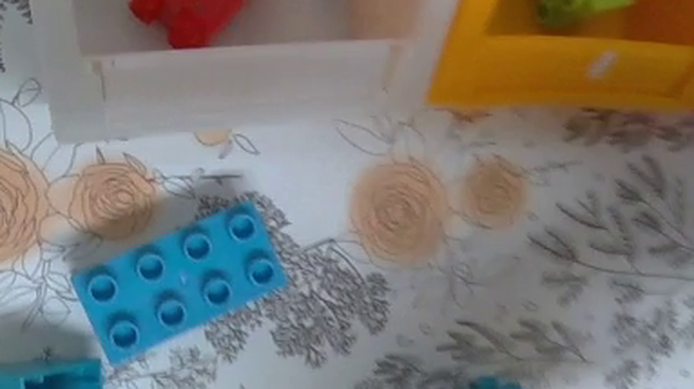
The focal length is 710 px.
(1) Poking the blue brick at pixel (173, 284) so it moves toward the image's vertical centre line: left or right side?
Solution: left
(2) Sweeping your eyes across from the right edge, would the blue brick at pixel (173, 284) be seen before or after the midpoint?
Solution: after
